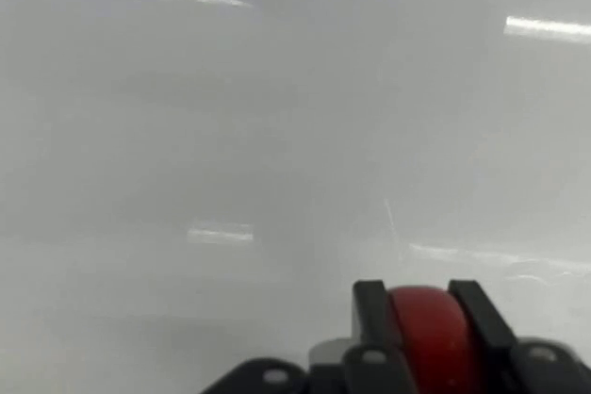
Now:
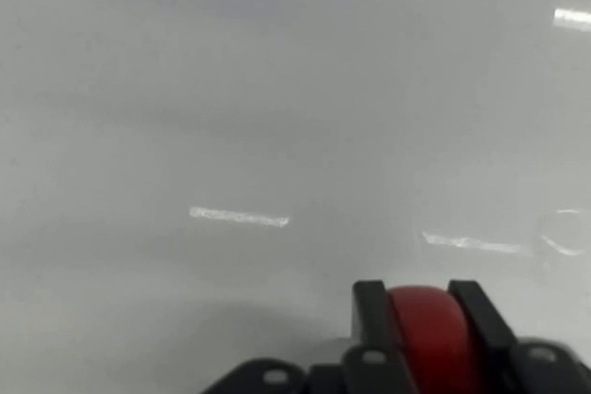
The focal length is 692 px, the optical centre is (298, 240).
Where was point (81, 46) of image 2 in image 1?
[114, 142]
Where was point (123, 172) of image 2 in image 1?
[151, 244]
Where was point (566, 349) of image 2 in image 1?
on the gripper
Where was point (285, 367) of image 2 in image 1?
on the gripper
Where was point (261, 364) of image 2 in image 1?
on the gripper
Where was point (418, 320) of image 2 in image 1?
on the gripper
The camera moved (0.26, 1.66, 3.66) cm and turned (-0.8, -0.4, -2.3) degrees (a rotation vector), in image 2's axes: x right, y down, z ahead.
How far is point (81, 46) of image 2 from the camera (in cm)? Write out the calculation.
In image 1: (114, 142)
Lens distortion: small
With the camera's turn undone = (114, 142) rotated by (0.8, 0.4, 2.3) degrees = (123, 125)
Parallax in y = 125 - 46 = 79 px
Pixels from centre = 125 - 240 = -115 px
Depth = (focal length · move down - pixels from centre · move ahead) / parallax = (692 · 1.66 - (-115) · 3.66) / 79 = (1148.72 - (-420.9)) / 79 = 1569.62 / 79 = 19.9 cm
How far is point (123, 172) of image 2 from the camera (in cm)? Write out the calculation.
In image 1: (151, 244)
Lens distortion: small
With the camera's turn undone = (151, 244) rotated by (0.8, 0.4, 2.3) degrees = (156, 229)
Parallax in y = 229 - 172 = 57 px
Pixels from centre = 229 - 240 = -11 px
Depth = (focal length · move down - pixels from centre · move ahead) / parallax = (692 · 1.66 - (-11) · 3.66) / 57 = (1148.72 - (-40.26)) / 57 = 1188.98 / 57 = 20.9 cm
